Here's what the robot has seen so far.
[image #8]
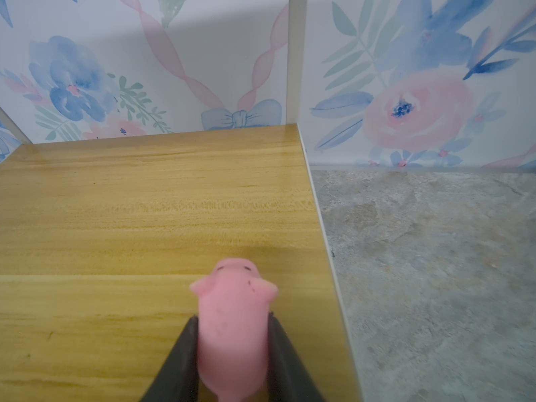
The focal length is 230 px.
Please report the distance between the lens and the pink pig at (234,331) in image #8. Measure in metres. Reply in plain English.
The pink pig at (234,331) in image #8 appears at a camera distance of 0.079 m.
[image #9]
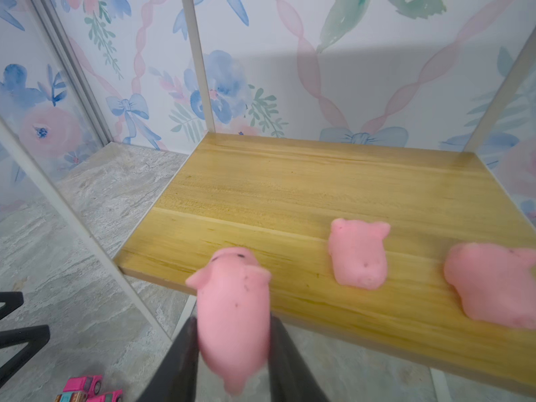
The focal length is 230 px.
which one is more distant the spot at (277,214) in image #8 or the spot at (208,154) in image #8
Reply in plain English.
Comparing the spot at (277,214) in image #8 with the spot at (208,154) in image #8, the object at greater depth is the spot at (208,154) in image #8.
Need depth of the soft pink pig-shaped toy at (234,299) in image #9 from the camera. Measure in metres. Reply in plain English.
The camera is separated from the soft pink pig-shaped toy at (234,299) in image #9 by 0.083 m.
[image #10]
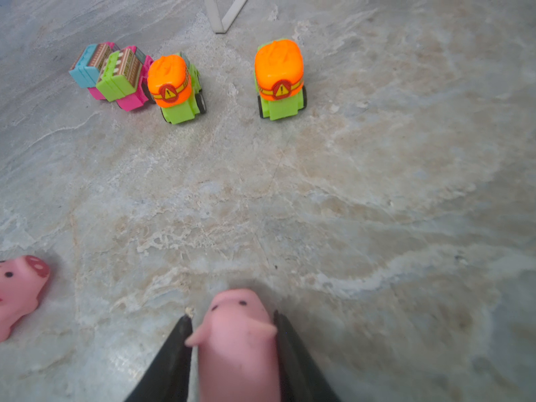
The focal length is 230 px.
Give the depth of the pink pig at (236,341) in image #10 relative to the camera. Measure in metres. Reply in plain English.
The camera sees the pink pig at (236,341) in image #10 at a depth of 0.079 m.
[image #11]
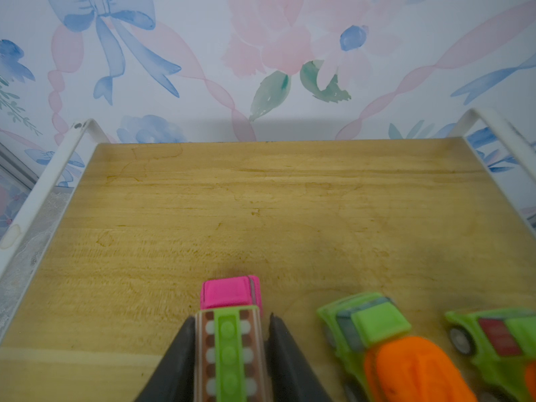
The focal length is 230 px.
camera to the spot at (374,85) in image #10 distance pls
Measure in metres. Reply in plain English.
Seen from the camera, the spot at (374,85) in image #10 lies at a depth of 0.158 m.
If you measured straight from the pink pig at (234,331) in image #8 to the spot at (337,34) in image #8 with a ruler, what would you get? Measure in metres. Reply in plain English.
The Euclidean distance from the pink pig at (234,331) in image #8 to the spot at (337,34) in image #8 measures 0.358 m.
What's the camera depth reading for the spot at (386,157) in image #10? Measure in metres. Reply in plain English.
The spot at (386,157) in image #10 sits 0.134 m from the camera.
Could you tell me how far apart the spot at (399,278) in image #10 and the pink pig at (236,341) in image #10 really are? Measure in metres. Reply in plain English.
The pink pig at (236,341) in image #10 lies at a distance from the spot at (399,278) in image #10 of about 0.074 m.
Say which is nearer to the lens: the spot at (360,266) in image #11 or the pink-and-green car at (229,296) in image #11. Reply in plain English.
Of the spot at (360,266) in image #11 and the pink-and-green car at (229,296) in image #11, the one in front from the camera's view is the pink-and-green car at (229,296) in image #11.
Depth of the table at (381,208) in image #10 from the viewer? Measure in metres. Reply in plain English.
The camera is separated from the table at (381,208) in image #10 by 0.121 m.
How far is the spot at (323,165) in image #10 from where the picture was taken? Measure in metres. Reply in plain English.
Seen from the camera, the spot at (323,165) in image #10 lies at a depth of 0.135 m.
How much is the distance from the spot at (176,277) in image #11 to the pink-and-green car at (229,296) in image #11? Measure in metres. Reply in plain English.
Straight-line distance, the spot at (176,277) in image #11 to the pink-and-green car at (229,296) in image #11: 0.052 m.
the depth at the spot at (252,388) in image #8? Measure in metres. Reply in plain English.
The spot at (252,388) in image #8 sits 0.078 m from the camera.
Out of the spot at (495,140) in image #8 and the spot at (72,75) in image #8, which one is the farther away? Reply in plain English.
Between the spot at (495,140) in image #8 and the spot at (72,75) in image #8, the object deeper in the scene is the spot at (495,140) in image #8.
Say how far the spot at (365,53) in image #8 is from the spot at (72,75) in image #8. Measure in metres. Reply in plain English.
The distance separating the spot at (365,53) in image #8 and the spot at (72,75) in image #8 is roughly 0.467 m.
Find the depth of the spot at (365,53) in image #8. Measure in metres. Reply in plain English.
The spot at (365,53) in image #8 has a depth from the camera of 0.331 m.
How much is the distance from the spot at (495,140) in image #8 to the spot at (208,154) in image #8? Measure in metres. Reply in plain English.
As the crow flies, the spot at (495,140) in image #8 to the spot at (208,154) in image #8 is 0.468 m.
